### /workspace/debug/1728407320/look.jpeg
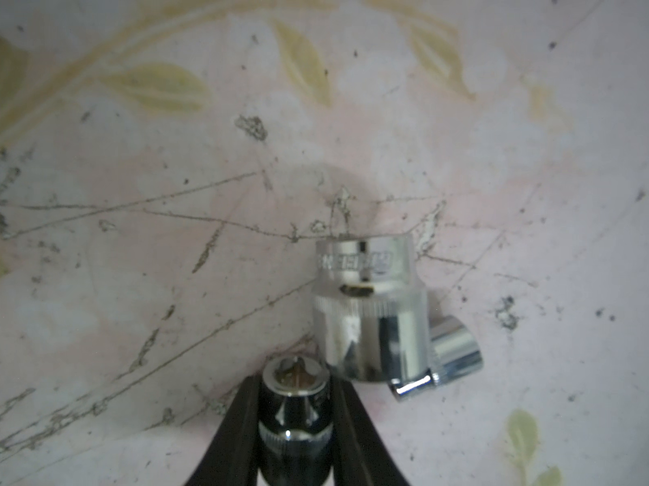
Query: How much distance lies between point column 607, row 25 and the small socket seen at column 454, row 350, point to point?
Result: Approx. 11.1 centimeters.
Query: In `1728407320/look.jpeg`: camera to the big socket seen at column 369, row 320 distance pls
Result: Approx. 6.8 centimeters.
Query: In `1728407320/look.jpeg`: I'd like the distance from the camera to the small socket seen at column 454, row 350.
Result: Approx. 9.1 centimeters.
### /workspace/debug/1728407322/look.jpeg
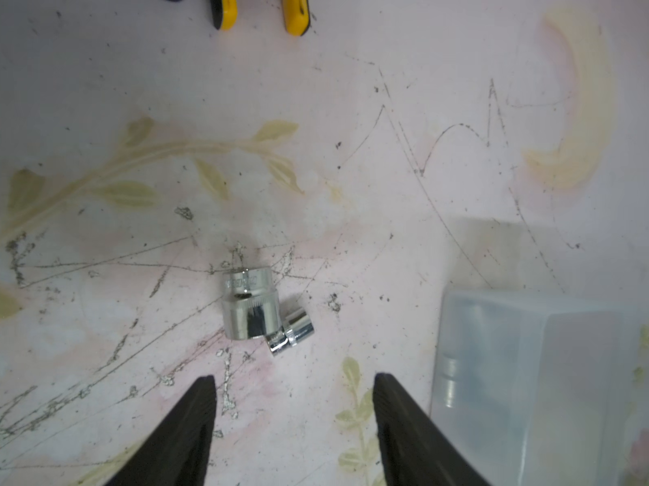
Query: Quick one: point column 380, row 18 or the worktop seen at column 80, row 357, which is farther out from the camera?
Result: Point column 380, row 18.
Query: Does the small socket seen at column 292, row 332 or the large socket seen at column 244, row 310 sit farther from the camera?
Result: The small socket.
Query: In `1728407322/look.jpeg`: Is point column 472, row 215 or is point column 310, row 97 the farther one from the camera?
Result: Point column 472, row 215.
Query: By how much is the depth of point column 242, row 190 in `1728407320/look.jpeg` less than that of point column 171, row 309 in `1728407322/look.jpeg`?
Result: 6.3 centimeters.
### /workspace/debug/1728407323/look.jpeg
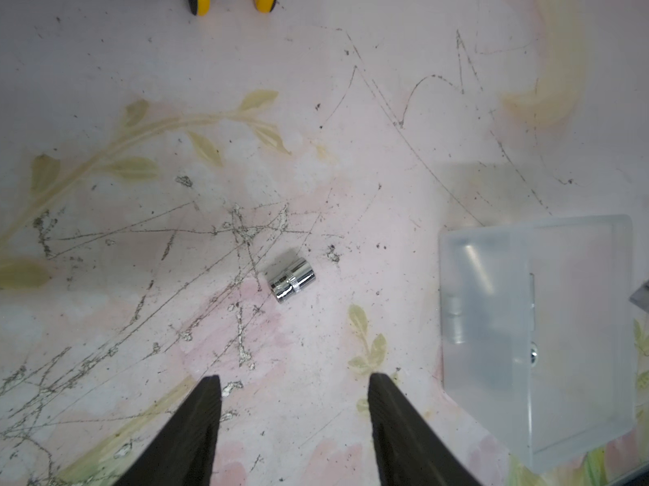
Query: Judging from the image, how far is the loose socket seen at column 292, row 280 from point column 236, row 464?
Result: Approx. 12.2 centimeters.
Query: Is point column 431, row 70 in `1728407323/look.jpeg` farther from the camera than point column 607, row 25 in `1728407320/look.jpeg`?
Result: Yes.
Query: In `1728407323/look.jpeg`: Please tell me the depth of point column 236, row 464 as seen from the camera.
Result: Approx. 17.9 centimeters.
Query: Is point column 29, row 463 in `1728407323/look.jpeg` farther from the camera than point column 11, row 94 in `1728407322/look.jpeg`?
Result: Yes.
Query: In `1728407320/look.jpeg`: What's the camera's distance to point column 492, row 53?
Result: Approx. 9.3 centimeters.
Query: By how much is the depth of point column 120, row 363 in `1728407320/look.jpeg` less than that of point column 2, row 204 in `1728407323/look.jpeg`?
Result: 3.8 centimeters.
